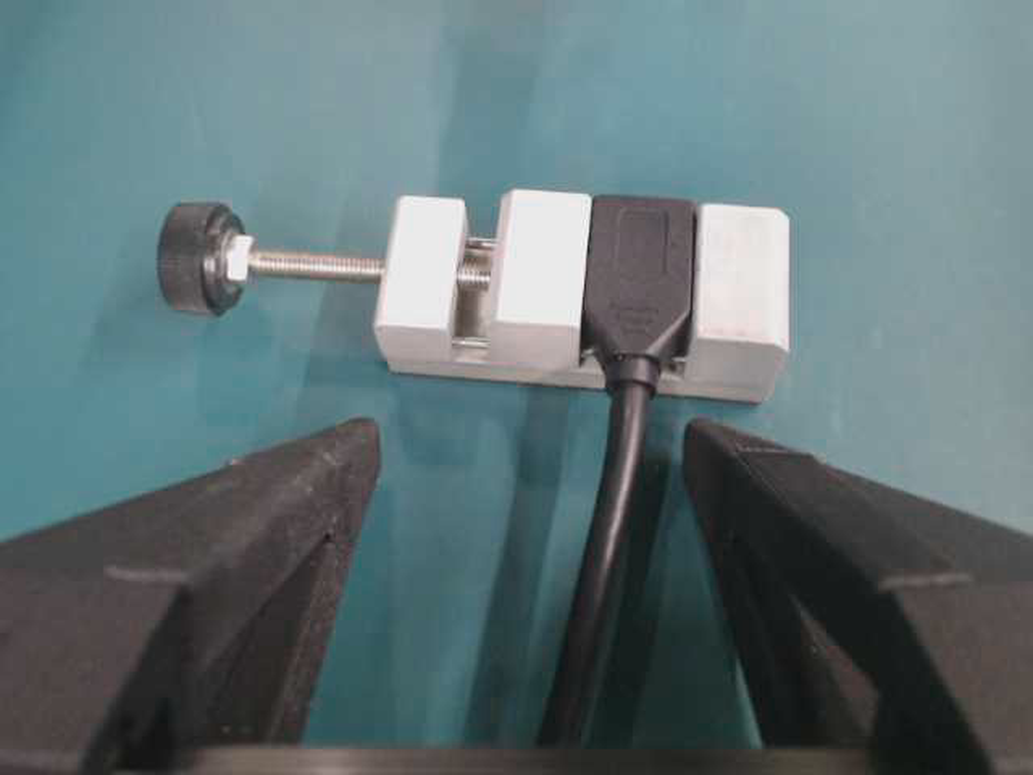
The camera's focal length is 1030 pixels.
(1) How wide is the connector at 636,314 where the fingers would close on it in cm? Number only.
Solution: 1.6
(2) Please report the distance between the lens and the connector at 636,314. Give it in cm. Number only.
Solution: 15.4
